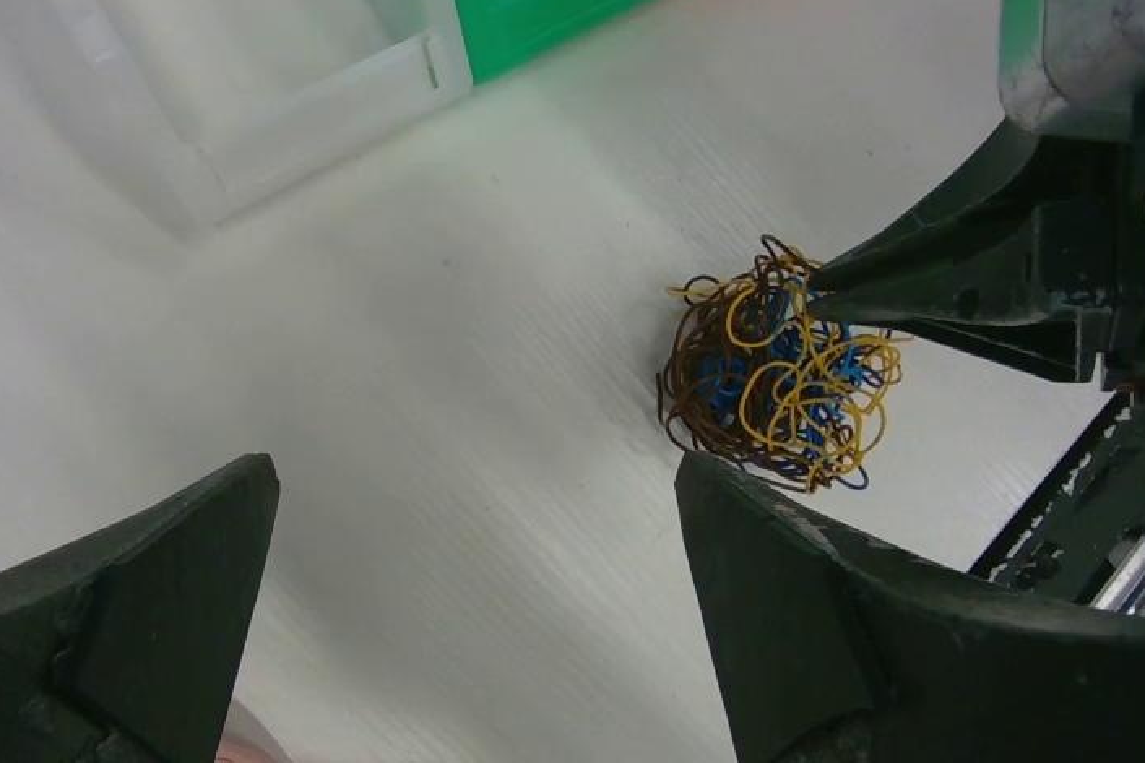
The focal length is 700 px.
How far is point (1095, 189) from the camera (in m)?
0.141
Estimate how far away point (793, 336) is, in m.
0.273
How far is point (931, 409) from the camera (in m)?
0.328
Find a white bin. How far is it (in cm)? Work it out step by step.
Pixel: (216, 85)
Endpoints: (46, 106), (439, 106)
Apparent size = 439 - 46 = 393 px
Real size ≈ 15.8 cm
Distance from the camera = focal length · real size / apparent size = 700 · 15.8 / 393 = 28.1 cm
